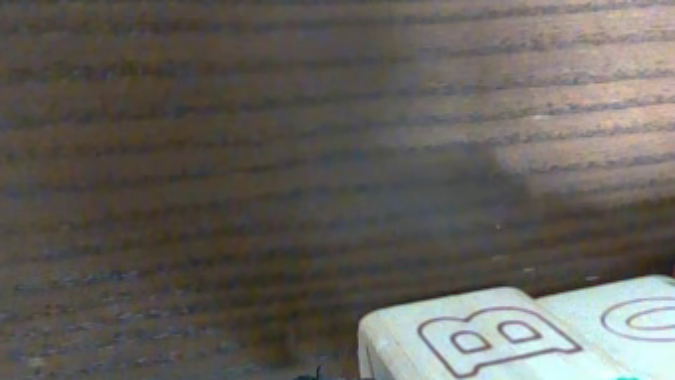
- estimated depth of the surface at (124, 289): 92 millimetres
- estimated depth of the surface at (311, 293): 100 millimetres
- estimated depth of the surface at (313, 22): 92 millimetres
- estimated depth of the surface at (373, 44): 95 millimetres
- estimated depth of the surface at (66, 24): 83 millimetres
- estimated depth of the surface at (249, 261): 97 millimetres
